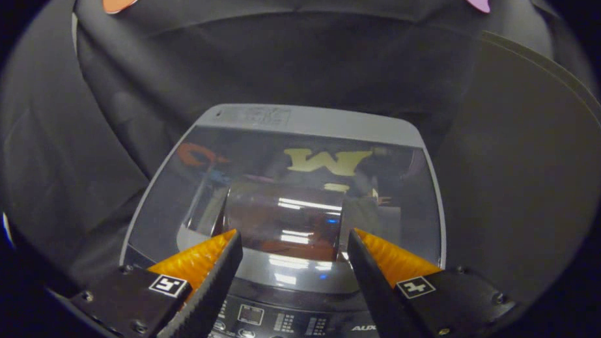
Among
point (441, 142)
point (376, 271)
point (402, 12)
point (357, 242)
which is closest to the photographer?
point (376, 271)

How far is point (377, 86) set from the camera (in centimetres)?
34.6

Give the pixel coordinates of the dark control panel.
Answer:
[284, 322]

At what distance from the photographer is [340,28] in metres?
0.266

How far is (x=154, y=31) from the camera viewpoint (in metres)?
0.266

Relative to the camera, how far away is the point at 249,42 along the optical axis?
0.986 feet

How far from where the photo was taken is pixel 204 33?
0.932 ft

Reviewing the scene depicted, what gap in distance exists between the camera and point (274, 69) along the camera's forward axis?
0.343 meters

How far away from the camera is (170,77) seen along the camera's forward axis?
14.39 inches

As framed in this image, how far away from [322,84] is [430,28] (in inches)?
9.88

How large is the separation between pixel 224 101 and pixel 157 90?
0.650ft

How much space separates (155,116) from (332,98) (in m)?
0.449

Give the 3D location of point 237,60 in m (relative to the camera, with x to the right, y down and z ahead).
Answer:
(-0.119, -0.231, 0.333)

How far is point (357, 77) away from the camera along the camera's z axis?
13.33 inches

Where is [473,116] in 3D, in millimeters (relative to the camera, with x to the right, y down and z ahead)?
(410, -128, 350)

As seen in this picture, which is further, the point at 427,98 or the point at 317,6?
the point at 427,98

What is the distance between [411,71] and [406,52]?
0.046 metres

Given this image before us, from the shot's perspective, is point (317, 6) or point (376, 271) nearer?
point (376, 271)

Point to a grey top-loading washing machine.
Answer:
(294,118)
